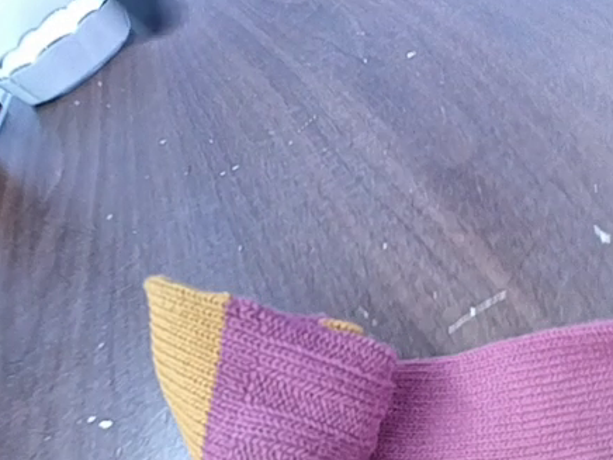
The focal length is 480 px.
distance camera the surface at 220,352
(in centimeters)
=> roughly 7.9 cm
What's the range from the camera to the surface at 463,6 (centimeters)?
=> roughly 20.4 cm
Say which is more distant from the camera: the surface at 471,369 or the surface at 139,230.
=> the surface at 139,230
